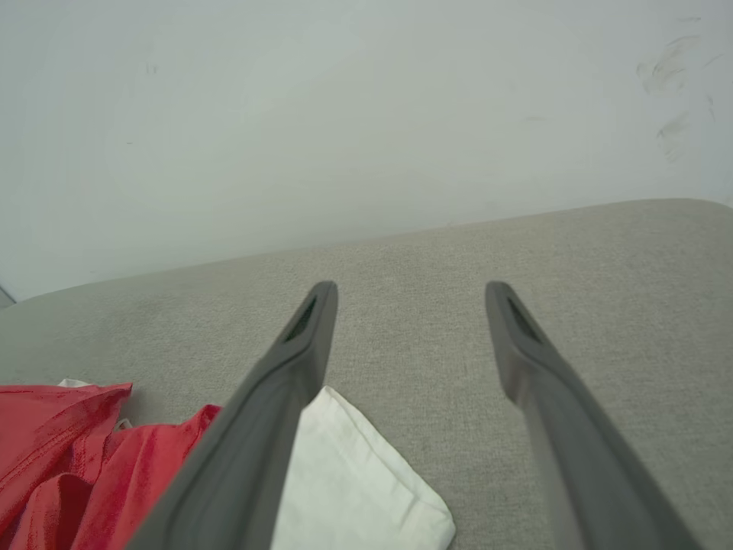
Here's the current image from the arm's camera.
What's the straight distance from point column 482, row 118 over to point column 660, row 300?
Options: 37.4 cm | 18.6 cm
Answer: 37.4 cm
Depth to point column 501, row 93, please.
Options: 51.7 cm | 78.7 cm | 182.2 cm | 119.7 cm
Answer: 51.7 cm
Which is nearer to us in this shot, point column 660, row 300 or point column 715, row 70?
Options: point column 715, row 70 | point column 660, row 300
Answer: point column 660, row 300
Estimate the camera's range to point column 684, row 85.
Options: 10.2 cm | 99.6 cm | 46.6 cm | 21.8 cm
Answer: 46.6 cm
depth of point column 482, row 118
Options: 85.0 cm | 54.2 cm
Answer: 54.2 cm
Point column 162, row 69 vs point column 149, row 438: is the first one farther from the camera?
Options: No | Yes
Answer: Yes
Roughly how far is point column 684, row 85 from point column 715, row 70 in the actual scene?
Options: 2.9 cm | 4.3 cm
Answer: 4.3 cm
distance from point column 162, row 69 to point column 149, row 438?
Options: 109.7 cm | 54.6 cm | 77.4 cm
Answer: 54.6 cm
